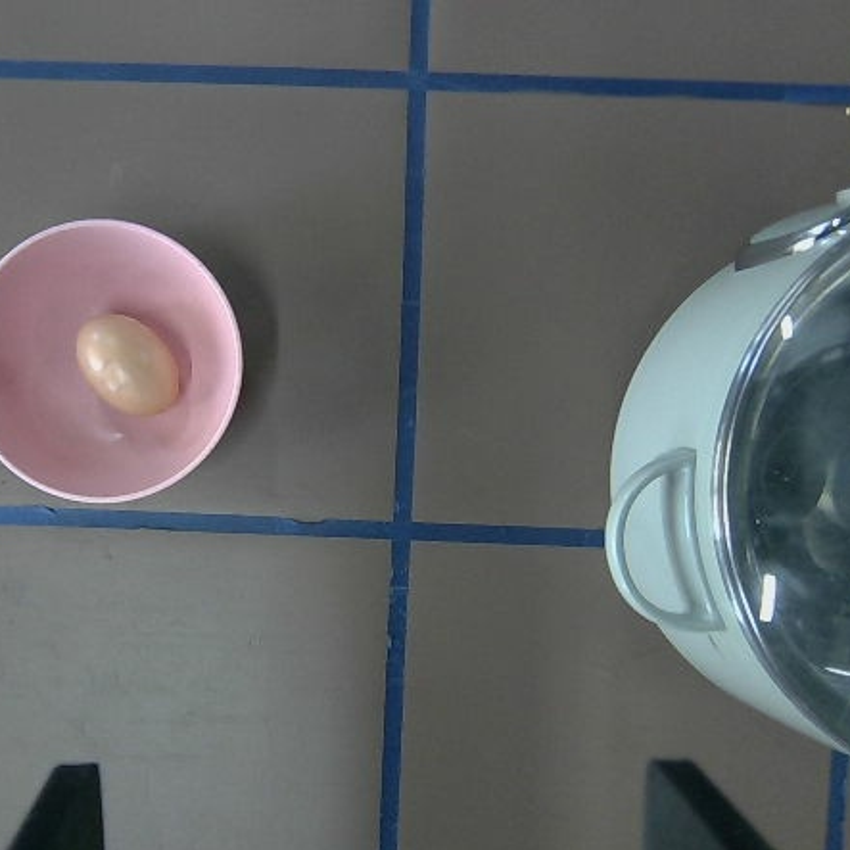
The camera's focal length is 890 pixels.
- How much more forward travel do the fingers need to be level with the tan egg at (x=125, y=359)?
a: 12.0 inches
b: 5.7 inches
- a
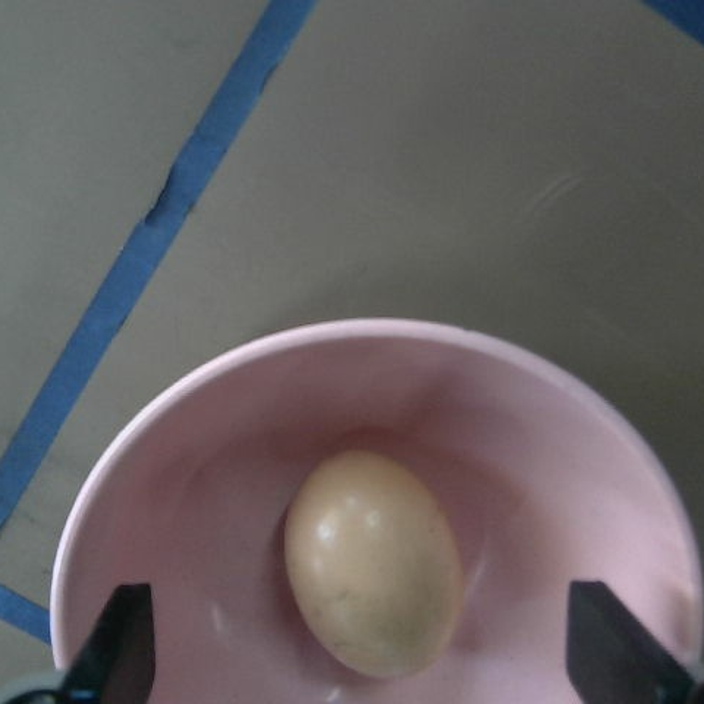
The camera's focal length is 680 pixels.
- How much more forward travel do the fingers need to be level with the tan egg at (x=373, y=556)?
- 0.2 inches.
